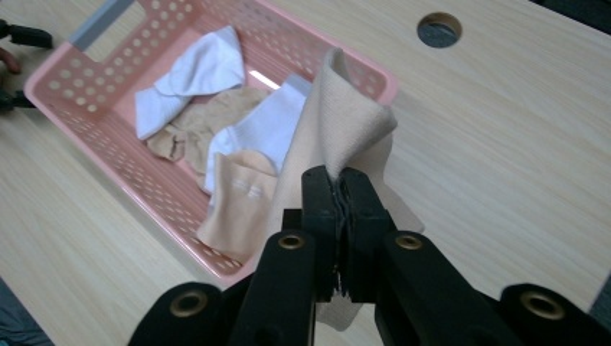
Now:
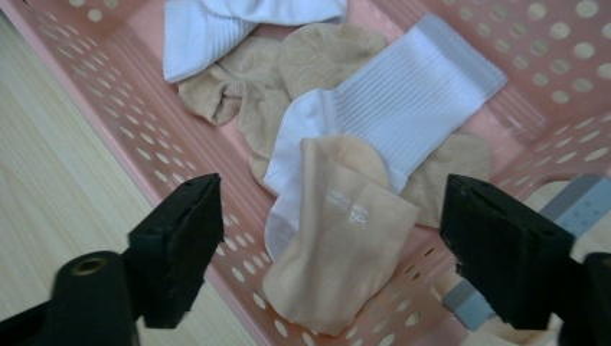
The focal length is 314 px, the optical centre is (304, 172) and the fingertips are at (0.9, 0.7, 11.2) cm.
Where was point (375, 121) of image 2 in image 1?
[265, 139]
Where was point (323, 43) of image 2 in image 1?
[231, 101]
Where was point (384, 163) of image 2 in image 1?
[270, 162]
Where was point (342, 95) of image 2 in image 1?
[240, 127]
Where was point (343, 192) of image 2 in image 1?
[243, 180]
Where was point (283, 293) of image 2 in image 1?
[207, 233]
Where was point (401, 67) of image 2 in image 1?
[277, 105]
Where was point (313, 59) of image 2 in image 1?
[225, 111]
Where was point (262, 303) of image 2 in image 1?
[197, 241]
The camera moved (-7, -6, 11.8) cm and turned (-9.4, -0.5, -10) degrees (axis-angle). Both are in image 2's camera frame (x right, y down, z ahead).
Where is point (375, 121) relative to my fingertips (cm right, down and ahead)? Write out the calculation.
Same point in image 1: (265, 139)
Lens distortion: small
With the camera's turn undone = (265, 139) rotated by (9.4, 0.5, 10) degrees = (278, 79)
Parallax in x = 278 - 375 = -97 px
Pixels from centre = 278 - 304 = -26 px
Depth = (focal length × move right - pixels from centre × move ahead) / parallax = (314 × (-7) - (-26) × 11.8) / (-97) = (-2198 - (-306.8)) / (-97) = -1891.2 / (-97) = 19.5 cm
Right of the camera = (x - centre x) × depth / focal length = (375 - 304) × 19.5 / 314 = 4.4 cm
Down from the camera = (y - centre y) × depth / focal length = (121 - 172) × 19.5 / 314 = -3.2 cm
Offset = (right, down, depth) - fingertips = (4.4, -3.2, 19.5) - (0.9, 0.7, 11.2) = (3.5, -3.9, 8.3) cm
If I closed now, would that point be between the fingertips? no
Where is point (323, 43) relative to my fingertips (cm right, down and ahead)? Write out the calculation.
Same point in image 1: (231, 101)
Lens distortion: small
With the camera's turn undone = (231, 101) rotated by (9.4, 0.5, 10) degrees = (249, 32)
Parallax in x = 249 - 323 = -74 px
Pixels from centre = 249 - 304 = -55 px
Depth = (focal length × move right - pixels from centre × move ahead) / parallax = (314 × (-7) - (-55) × 11.8) / (-74) = (-2198 - (-649)) / (-74) = -1549 / (-74) = 20.9 cm
Right of the camera = (x - centre x) × depth / focal length = (323 - 304) × 20.9 / 314 = 1.3 cm
Down from the camera = (y - centre y) × depth / focal length = (43 - 172) × 20.9 / 314 = -8.6 cm
Offset = (right, down, depth) - fingertips = (1.3, -8.6, 20.9) - (0.9, 0.7, 11.2) = (0.4, -9.3, 9.7) cm
If I closed now, would that point be between the fingertips? no
